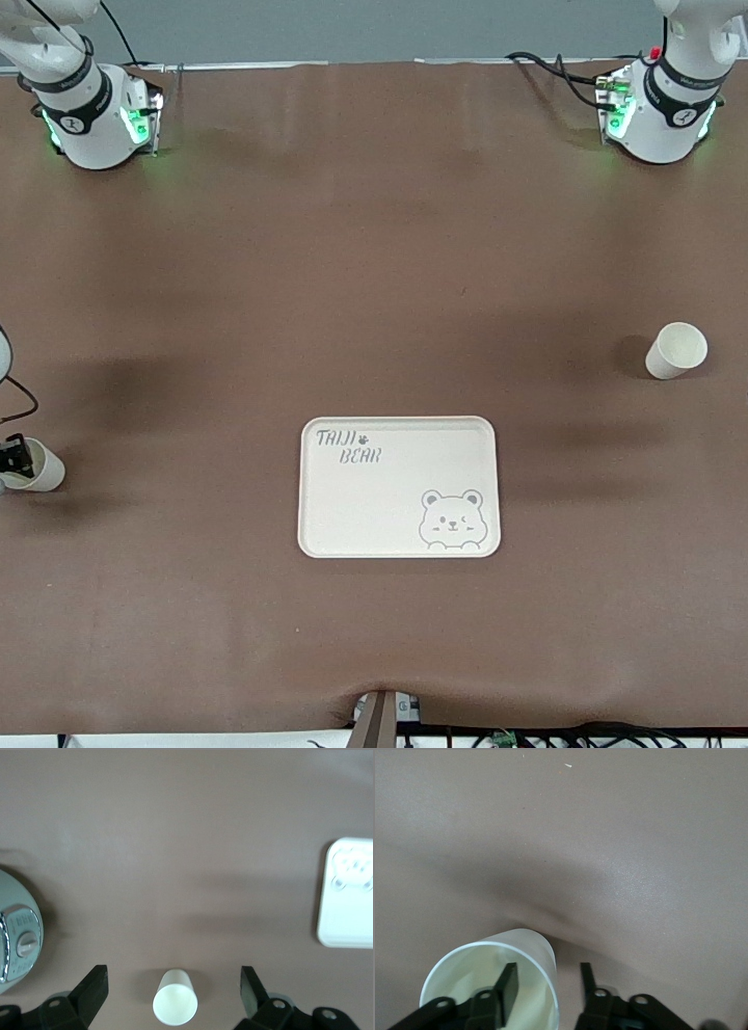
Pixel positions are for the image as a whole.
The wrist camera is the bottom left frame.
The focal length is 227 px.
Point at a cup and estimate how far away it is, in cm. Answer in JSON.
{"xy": [174, 1005], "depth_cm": 38.2}
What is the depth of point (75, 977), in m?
0.46
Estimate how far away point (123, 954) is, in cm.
45.7
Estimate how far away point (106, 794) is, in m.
0.42
